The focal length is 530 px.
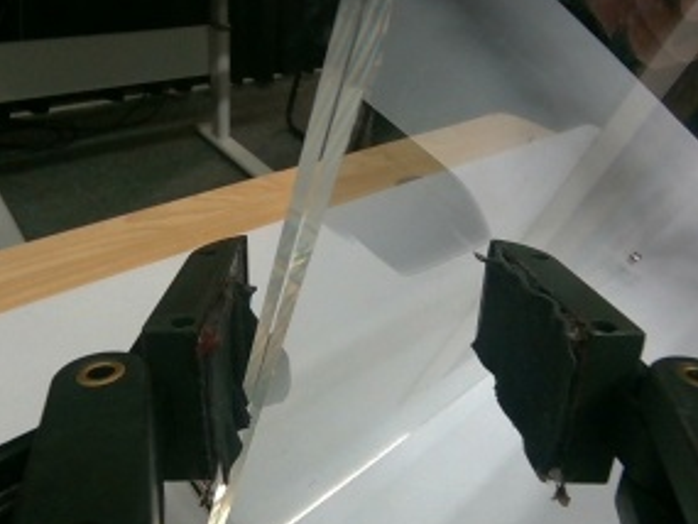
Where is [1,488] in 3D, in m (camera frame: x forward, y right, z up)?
(0.061, -0.042, -0.027)

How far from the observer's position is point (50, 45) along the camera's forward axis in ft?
4.846

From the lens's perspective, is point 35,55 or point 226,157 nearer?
point 35,55

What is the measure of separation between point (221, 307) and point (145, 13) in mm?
1933

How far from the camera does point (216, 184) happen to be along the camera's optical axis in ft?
5.504

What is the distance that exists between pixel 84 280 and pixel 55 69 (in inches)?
59.64

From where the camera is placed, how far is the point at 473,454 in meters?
0.231

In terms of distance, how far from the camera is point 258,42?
2186mm

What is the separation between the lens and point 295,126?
213.2 cm

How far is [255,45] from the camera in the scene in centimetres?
218.8

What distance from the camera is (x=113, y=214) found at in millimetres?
1462

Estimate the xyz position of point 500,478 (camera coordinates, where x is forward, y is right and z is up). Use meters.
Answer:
(0.224, 0.063, -0.090)

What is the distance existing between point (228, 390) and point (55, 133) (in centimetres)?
201.1

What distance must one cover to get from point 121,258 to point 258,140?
1718mm

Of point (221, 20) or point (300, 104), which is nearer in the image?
point (221, 20)

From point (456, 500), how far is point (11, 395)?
19.2 cm

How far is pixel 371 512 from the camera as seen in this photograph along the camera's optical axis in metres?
0.203

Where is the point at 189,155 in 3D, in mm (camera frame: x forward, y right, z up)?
(1808, -552, 369)

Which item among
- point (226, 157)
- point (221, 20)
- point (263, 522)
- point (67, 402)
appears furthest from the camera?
point (226, 157)

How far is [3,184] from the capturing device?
59.14 inches

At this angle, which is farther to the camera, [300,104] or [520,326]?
[300,104]

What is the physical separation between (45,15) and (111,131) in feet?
1.436

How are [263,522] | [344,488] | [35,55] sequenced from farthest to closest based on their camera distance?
[35,55] → [344,488] → [263,522]
